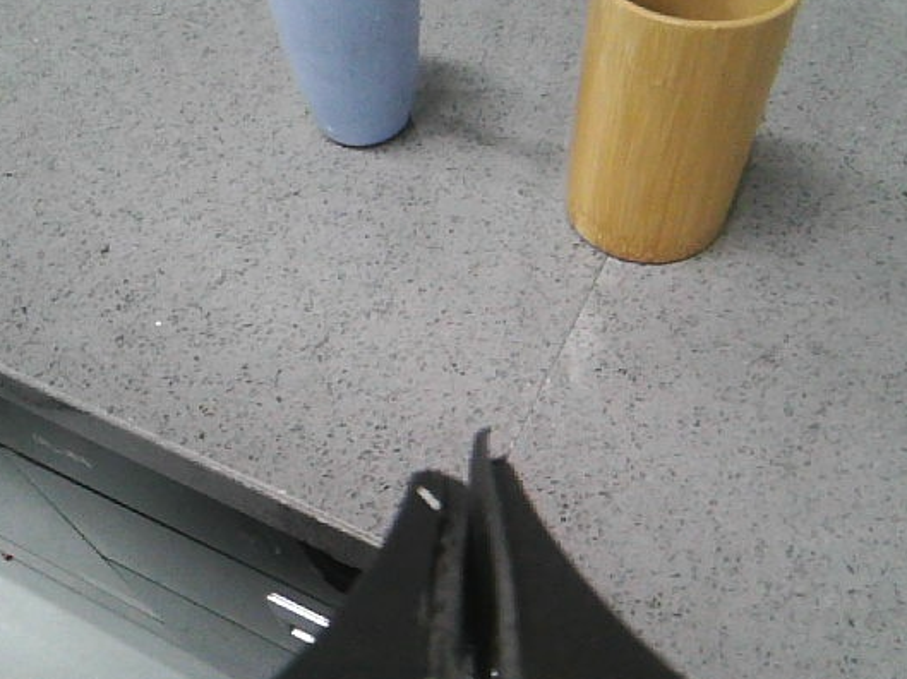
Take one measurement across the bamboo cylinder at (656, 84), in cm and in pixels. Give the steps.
Physical span ≈ 7.7 cm
Edge pixels: (583, 62), (760, 117)
Apparent span = √((760 - 583)² + (117 - 62)²) = 185 px
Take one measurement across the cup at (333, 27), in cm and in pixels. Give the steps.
Physical span ≈ 6.8 cm
Edge pixels: (276, 27), (417, 27)
Apparent span = 417 - 276 = 141 px
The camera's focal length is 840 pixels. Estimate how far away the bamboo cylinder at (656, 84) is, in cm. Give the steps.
Distance = focal length × physical span / apparent span = 840 × 7.7 / 185 = 35.0 cm
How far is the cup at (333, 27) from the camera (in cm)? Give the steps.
Distance = focal length × physical span / apparent span = 840 × 6.8 / 141 = 40.5 cm
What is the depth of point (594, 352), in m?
0.378
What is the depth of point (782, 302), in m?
0.392
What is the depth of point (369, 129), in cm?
45.5
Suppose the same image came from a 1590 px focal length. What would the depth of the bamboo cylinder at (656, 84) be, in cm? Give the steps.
Distance = focal length × physical span / apparent span = 1590 × 7.7 / 185 = 66.2 cm
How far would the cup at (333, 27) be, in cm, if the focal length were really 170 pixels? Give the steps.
Distance = focal length × physical span / apparent span = 170 × 6.8 / 141 = 8.2 cm
